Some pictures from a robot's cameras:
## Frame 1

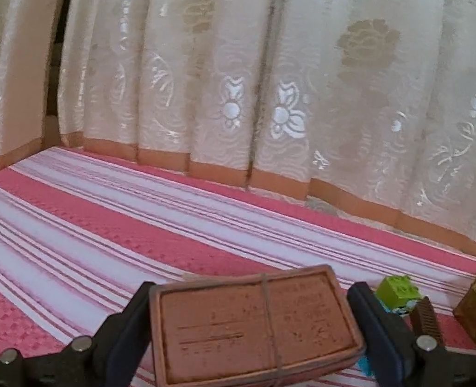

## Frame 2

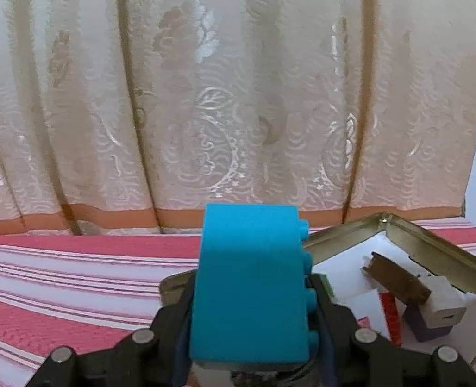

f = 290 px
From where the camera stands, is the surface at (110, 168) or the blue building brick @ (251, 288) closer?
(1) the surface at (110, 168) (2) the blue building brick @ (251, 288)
2
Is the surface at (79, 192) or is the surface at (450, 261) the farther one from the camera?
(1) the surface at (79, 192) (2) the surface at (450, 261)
1
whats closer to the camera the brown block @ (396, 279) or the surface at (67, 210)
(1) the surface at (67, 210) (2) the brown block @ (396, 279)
2
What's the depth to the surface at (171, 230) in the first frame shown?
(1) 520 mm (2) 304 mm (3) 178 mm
2
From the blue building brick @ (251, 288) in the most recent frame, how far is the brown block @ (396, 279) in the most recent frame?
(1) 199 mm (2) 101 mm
1
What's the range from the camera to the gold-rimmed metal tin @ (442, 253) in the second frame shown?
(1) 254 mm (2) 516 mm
1
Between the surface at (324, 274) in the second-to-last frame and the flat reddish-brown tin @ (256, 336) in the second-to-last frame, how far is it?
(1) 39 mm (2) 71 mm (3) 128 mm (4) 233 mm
1
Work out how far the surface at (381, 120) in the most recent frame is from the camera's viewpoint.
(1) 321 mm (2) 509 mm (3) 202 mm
1
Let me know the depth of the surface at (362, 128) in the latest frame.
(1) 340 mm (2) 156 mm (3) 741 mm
1
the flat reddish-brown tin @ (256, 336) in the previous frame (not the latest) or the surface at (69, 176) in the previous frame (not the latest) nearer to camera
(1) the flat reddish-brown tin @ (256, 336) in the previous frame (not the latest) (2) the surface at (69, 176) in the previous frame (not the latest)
1
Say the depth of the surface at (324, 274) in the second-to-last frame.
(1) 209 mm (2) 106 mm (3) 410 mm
2
